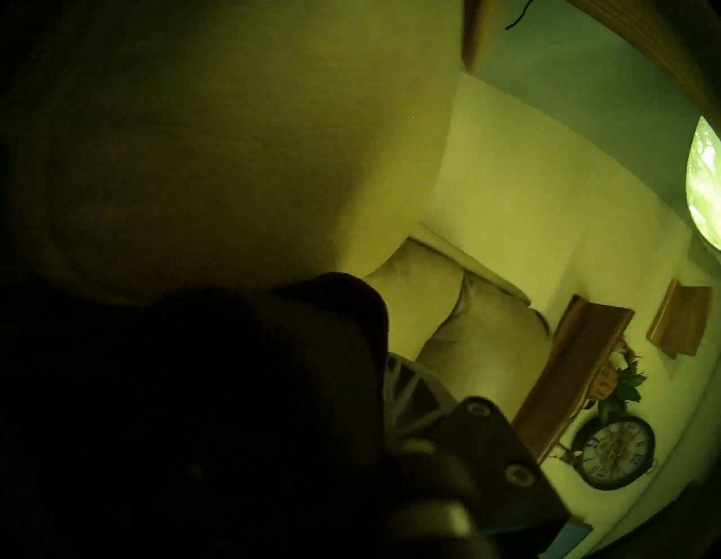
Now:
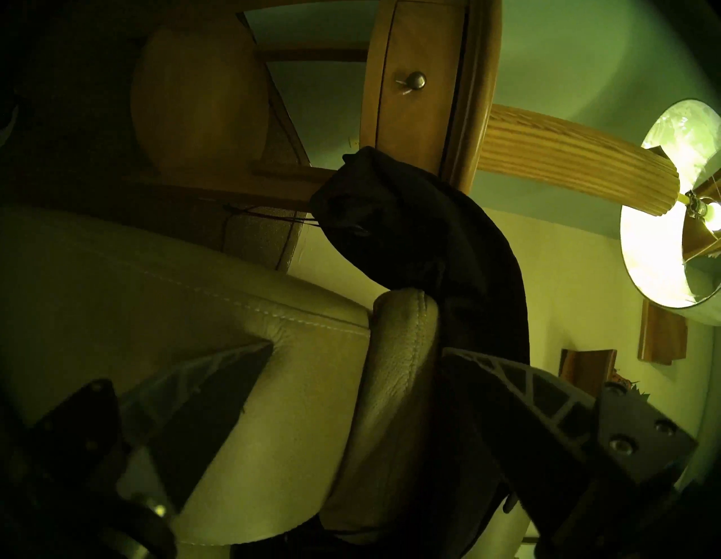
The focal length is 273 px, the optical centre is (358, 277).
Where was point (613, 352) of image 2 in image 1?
[630, 312]
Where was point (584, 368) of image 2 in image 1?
[591, 321]
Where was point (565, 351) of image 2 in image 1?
[576, 297]
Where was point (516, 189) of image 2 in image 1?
[581, 98]
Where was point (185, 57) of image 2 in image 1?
out of view
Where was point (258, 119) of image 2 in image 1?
out of view
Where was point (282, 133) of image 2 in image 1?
out of view
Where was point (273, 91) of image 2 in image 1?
out of view
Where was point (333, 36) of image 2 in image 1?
out of view
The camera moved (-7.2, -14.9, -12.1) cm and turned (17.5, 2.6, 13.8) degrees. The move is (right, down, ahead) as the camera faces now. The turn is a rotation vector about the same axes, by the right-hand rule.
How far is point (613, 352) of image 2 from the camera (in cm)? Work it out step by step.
Match in image 1: (630, 312)
Lens distortion: too large to triangulate
Estimated depth ≈ 85.9 cm
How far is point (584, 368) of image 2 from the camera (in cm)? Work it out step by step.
Match in image 1: (591, 321)
Lens distortion: too large to triangulate
Estimated depth ≈ 100.5 cm
